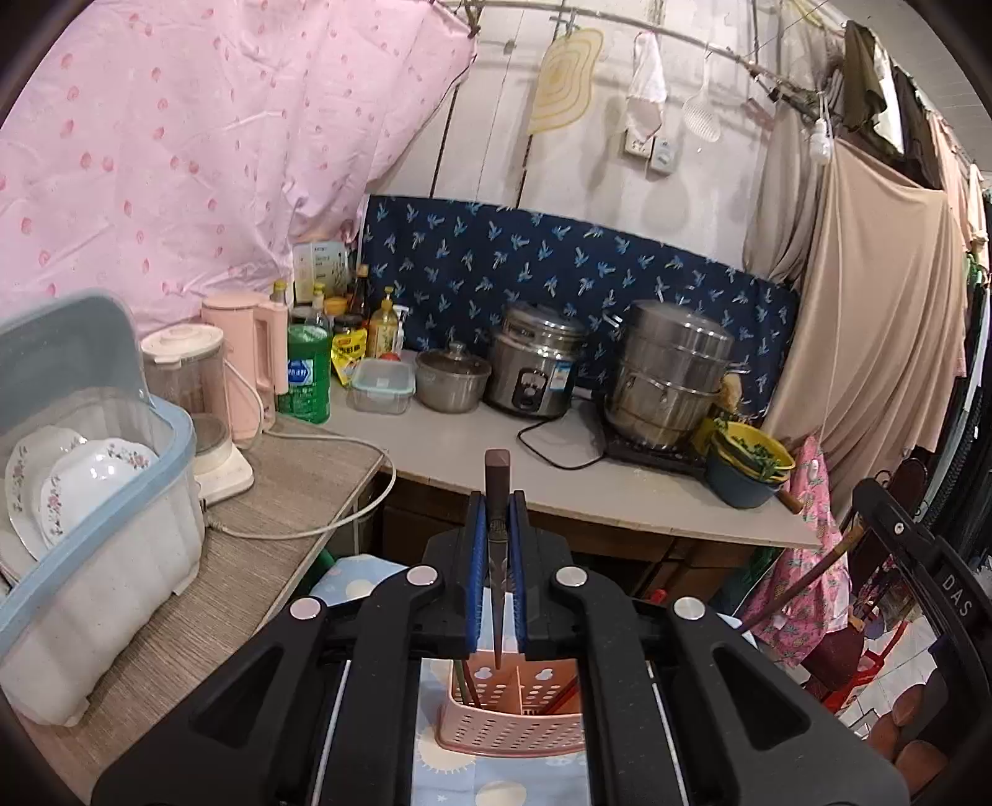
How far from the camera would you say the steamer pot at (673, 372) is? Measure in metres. 0.778 metres
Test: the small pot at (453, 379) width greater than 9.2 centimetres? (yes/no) yes
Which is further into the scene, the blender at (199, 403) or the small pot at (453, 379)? the small pot
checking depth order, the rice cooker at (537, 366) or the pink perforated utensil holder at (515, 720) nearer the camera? the pink perforated utensil holder
